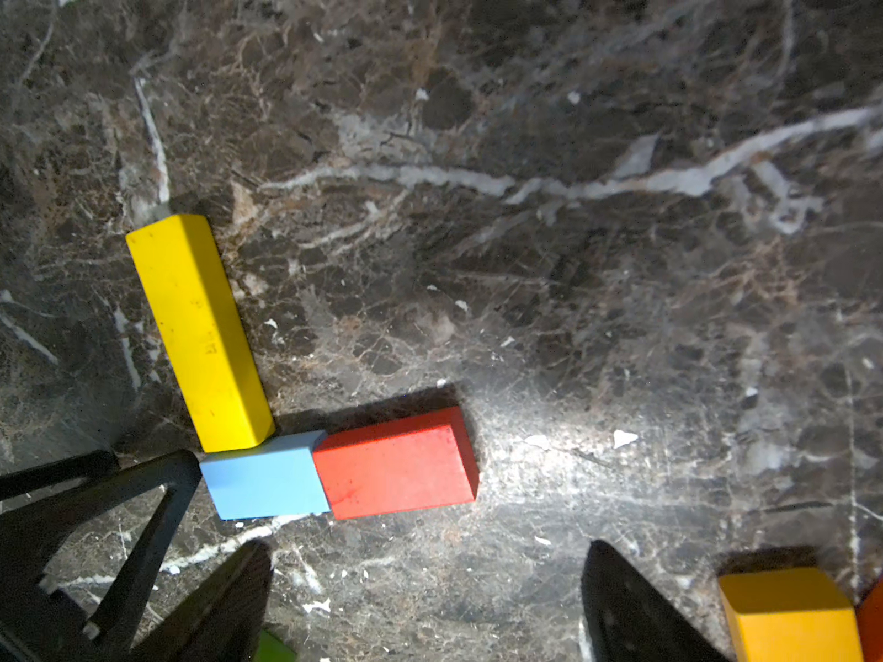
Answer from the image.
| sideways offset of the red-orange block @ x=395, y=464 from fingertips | Left by 1 cm |
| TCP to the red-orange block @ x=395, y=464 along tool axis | 4 cm |
